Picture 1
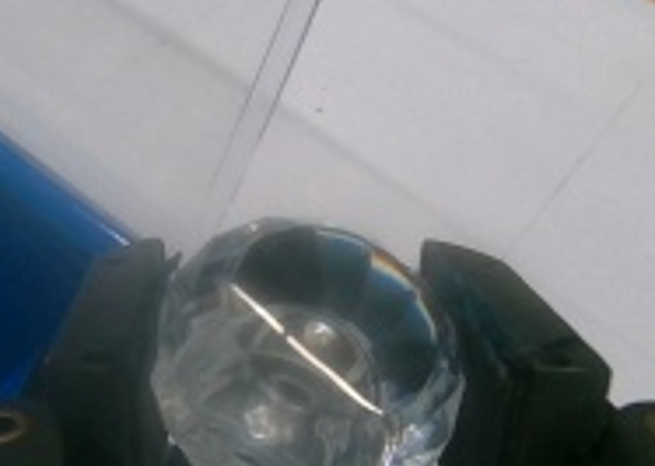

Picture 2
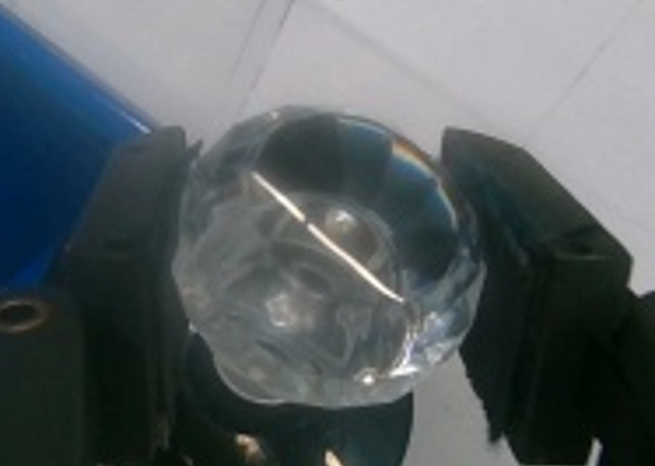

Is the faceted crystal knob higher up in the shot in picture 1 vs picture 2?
no

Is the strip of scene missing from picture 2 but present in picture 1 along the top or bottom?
top

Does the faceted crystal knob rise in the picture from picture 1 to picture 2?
yes

